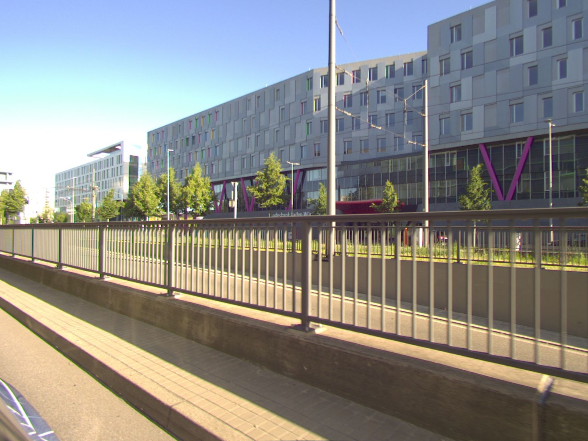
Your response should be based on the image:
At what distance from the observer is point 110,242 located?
6.32 meters

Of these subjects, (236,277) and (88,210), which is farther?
(88,210)

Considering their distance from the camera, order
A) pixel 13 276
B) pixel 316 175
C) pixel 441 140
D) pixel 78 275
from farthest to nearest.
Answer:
pixel 316 175 → pixel 441 140 → pixel 13 276 → pixel 78 275

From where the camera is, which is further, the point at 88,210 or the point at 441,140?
the point at 88,210

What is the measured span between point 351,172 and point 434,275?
1874 inches

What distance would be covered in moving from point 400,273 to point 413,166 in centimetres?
4763

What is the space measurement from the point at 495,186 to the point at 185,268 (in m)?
38.0

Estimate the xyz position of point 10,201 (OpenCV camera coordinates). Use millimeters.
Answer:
(-34198, -2252, 45638)

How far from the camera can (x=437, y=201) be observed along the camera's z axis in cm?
4748

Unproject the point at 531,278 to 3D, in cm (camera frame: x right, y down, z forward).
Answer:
(568, 135, 858)

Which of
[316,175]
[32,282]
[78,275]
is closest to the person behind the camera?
[78,275]

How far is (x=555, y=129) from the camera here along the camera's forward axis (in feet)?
124

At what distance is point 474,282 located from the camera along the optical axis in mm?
9534

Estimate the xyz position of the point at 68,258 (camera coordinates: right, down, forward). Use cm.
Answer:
(-469, 76, 782)

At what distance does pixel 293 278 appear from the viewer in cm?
1407

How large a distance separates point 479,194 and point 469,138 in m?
14.2

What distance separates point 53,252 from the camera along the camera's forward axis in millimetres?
8769

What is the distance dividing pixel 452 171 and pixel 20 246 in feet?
149

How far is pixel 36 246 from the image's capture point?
31.7 feet

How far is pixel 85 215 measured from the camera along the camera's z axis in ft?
200

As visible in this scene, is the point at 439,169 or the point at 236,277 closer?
the point at 236,277

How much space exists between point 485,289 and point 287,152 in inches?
2270

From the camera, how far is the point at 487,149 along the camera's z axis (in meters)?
43.1
